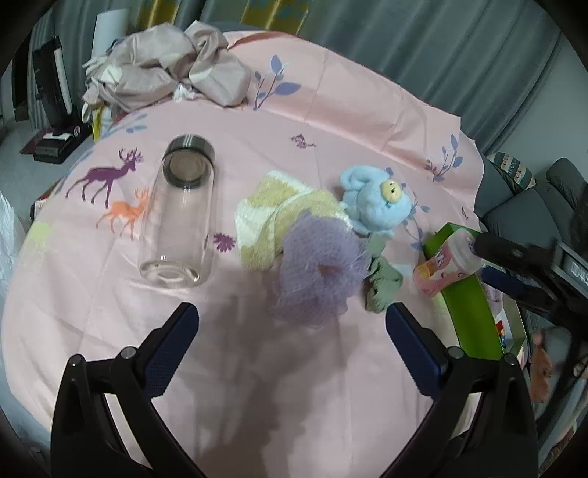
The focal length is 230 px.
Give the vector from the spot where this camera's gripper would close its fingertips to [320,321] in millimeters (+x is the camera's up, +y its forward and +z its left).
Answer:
(-43, 74, -25)

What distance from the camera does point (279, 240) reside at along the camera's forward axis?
22.5 cm

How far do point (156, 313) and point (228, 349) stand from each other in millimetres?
70

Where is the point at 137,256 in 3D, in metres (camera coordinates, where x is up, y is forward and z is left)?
(-0.016, 0.182, 0.155)

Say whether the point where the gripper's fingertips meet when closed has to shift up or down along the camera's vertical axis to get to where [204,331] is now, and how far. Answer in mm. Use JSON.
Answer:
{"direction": "down", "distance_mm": 44}

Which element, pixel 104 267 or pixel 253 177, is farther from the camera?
pixel 253 177

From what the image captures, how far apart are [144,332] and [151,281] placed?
0.047 meters

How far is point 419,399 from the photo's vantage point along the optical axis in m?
0.189

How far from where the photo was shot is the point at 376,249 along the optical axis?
9.38 inches

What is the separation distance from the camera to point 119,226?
18.7 centimetres

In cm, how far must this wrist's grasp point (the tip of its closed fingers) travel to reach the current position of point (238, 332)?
8.5

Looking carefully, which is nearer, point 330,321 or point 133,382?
point 133,382

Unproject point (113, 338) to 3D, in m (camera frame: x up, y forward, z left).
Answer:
(-0.082, 0.129, 0.152)

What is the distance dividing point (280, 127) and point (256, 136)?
8.5cm

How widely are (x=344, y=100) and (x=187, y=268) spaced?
1.775 feet

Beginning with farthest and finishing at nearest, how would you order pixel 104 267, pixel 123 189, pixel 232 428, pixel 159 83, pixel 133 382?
pixel 159 83
pixel 123 189
pixel 104 267
pixel 232 428
pixel 133 382

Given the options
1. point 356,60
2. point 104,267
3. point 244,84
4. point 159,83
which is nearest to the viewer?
point 104,267

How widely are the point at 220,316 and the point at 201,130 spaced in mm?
304

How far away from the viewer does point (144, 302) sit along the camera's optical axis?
161 millimetres

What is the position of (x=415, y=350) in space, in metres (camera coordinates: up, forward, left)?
(-0.043, 0.072, -0.048)

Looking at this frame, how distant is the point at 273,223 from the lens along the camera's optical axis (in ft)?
0.741

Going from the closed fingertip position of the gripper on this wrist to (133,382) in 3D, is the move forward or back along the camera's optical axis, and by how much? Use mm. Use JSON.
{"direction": "back", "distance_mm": 85}

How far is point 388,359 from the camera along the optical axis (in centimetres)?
21.3

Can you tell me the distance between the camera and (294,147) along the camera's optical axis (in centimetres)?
39.6

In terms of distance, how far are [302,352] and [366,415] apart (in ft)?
0.323

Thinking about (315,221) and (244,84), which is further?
(244,84)

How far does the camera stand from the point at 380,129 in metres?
0.539
